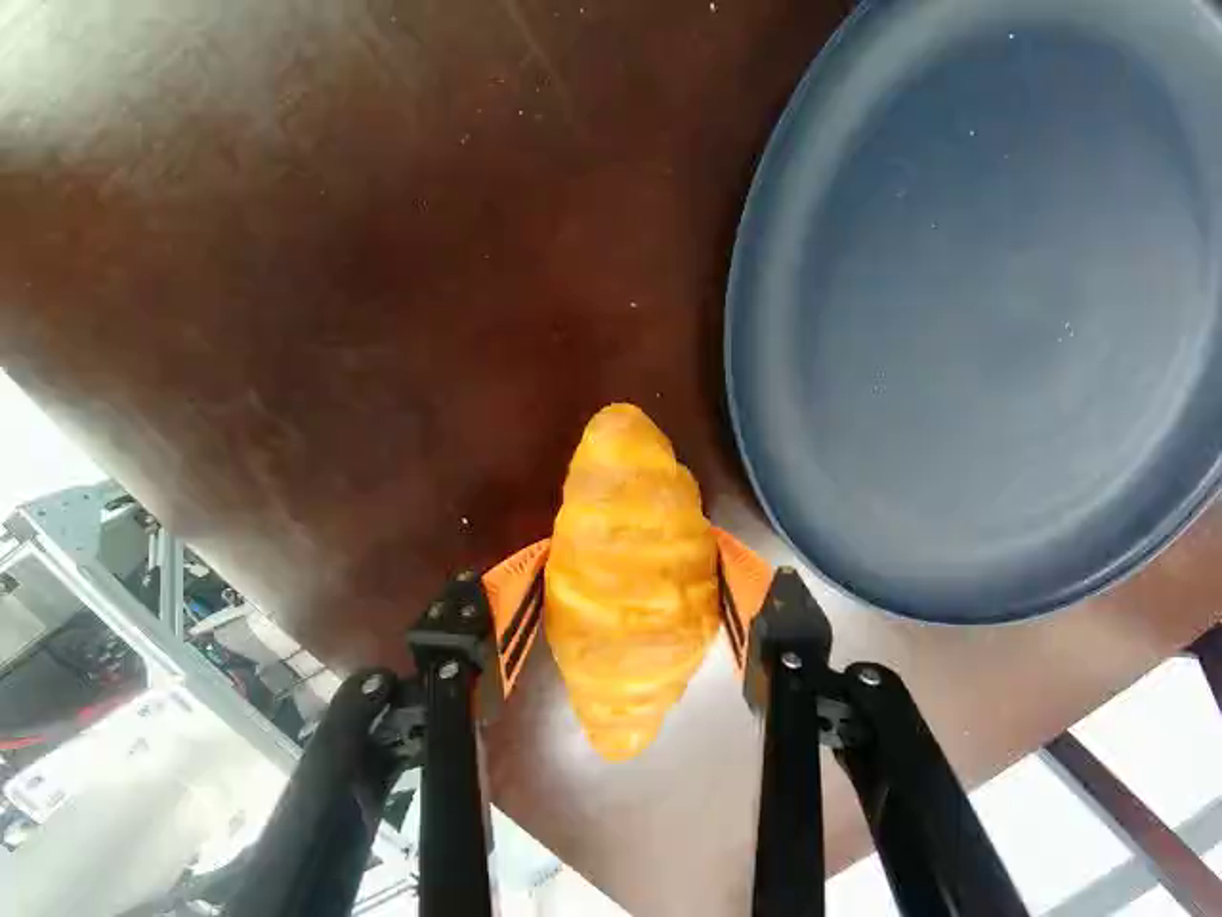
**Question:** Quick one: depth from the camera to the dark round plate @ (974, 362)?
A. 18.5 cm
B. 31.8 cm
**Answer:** A

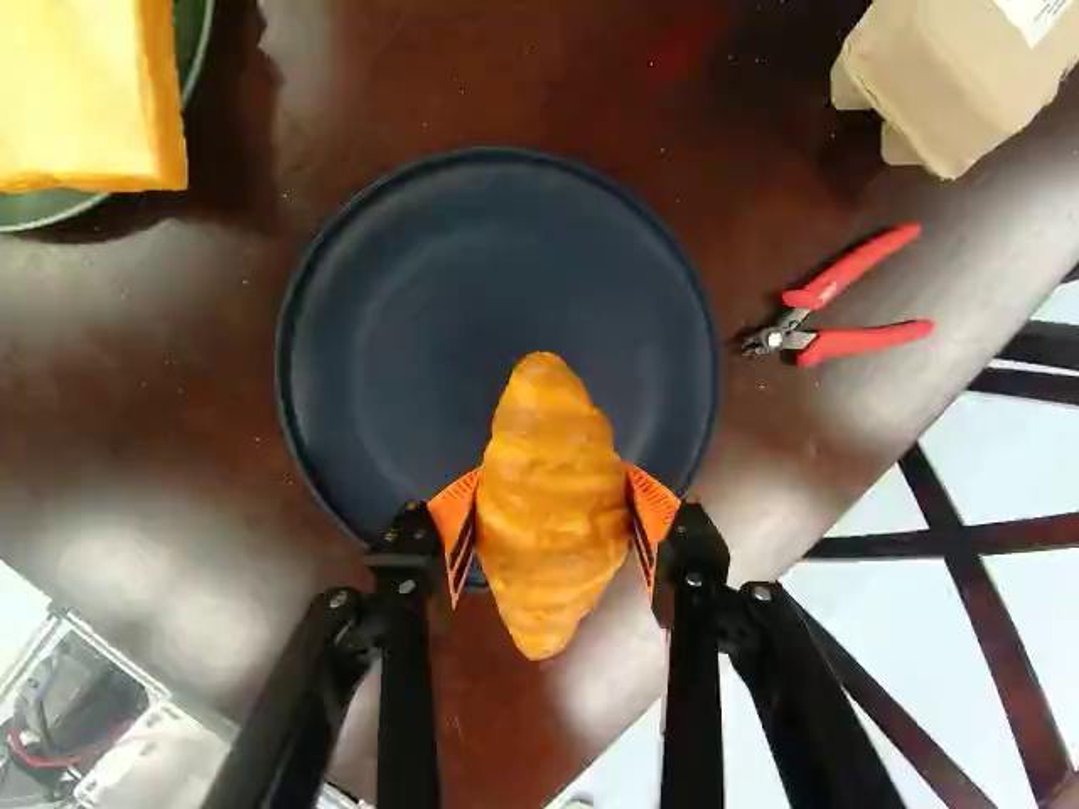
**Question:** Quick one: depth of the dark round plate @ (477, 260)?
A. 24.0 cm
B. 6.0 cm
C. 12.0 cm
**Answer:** A

